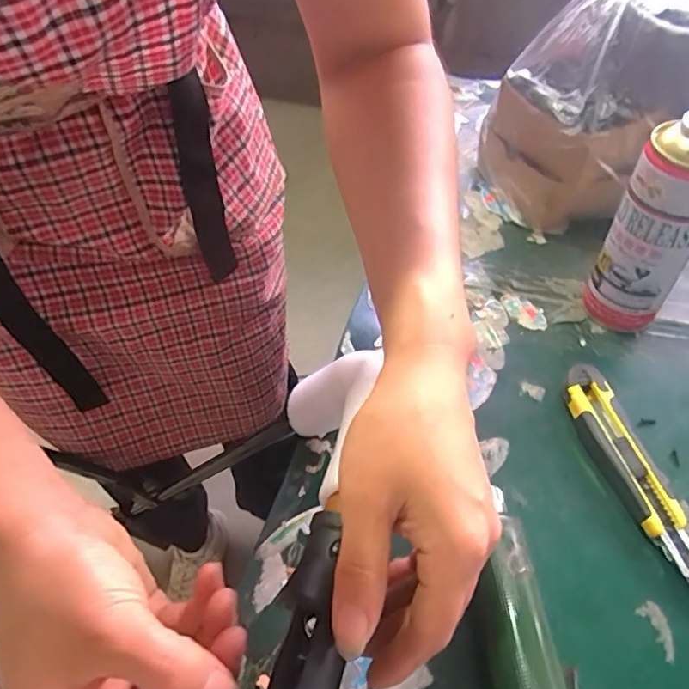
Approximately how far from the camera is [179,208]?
19.27 inches

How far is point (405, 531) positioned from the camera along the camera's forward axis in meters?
0.219

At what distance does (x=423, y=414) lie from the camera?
0.219 m

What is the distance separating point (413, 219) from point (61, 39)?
178mm

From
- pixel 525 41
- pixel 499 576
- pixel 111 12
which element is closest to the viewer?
pixel 111 12

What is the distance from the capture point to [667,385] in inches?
16.65

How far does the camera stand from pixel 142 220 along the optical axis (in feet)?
1.633

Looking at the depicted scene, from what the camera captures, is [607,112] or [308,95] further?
[308,95]

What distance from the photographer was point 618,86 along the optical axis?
444 millimetres

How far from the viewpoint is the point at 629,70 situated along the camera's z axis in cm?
43.8

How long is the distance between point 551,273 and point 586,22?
8.18 inches

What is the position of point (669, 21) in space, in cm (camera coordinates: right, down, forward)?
(24.8, -24.5, 40.9)

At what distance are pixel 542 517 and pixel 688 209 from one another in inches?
9.27

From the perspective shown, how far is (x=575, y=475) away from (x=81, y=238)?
0.448 m

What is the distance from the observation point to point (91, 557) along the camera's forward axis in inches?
8.52

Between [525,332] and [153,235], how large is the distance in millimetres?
341

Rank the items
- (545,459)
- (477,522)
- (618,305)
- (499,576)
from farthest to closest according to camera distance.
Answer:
(618,305)
(545,459)
(499,576)
(477,522)

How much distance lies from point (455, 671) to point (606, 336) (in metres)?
0.300

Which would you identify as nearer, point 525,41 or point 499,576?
point 499,576

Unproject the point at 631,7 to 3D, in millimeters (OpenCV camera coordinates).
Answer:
(229, -267, 431)

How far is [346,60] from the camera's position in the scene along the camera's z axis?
328 millimetres

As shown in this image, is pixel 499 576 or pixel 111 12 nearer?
pixel 111 12

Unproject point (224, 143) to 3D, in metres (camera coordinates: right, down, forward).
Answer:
(-0.107, -0.181, 0.515)
